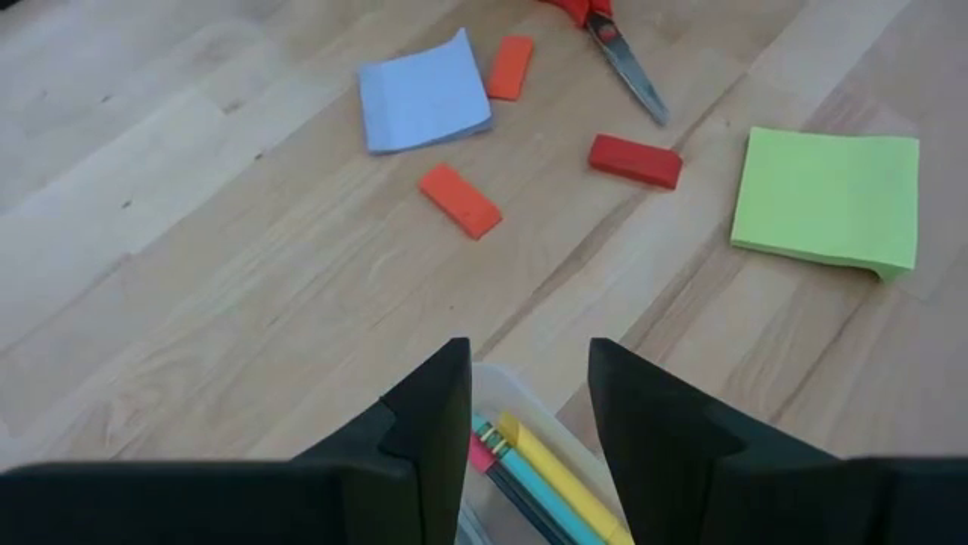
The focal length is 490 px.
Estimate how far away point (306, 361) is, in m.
0.242
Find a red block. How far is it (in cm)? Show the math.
Pixel: (646, 164)
Opposite edges: (591, 149), (679, 172)
Apparent size = sqrt((679 - 591)^2 + (172 - 149)^2) = 91 px
Actual size ≈ 4.9 cm
Depth = focal length * actual size / apparent size = 490 * 4.9 / 91 = 26.4 cm
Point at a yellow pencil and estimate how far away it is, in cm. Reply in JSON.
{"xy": [542, 460], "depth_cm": 20.0}
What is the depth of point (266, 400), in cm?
23.5
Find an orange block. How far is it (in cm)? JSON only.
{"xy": [472, 211], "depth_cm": 26.3}
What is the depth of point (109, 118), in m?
0.329
